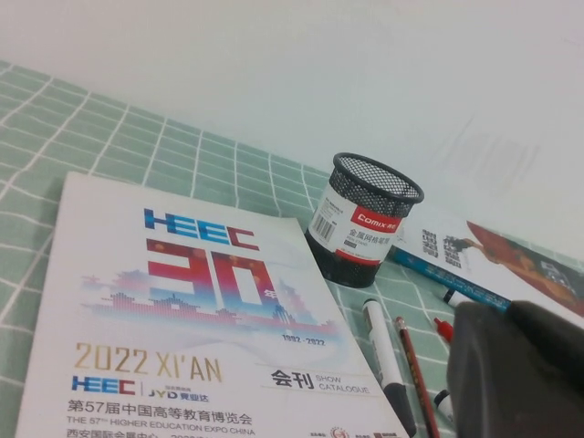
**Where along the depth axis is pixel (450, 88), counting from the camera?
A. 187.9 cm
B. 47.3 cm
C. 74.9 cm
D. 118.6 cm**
C.

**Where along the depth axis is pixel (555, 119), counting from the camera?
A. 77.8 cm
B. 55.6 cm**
A.

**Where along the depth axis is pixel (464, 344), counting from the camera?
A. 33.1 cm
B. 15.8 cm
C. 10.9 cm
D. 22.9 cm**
C.

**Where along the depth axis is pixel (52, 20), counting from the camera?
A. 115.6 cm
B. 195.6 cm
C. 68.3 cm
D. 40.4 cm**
C.

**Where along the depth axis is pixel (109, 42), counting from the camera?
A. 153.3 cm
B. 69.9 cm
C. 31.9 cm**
B.

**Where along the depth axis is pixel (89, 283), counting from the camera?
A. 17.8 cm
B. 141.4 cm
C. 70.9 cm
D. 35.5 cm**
D.

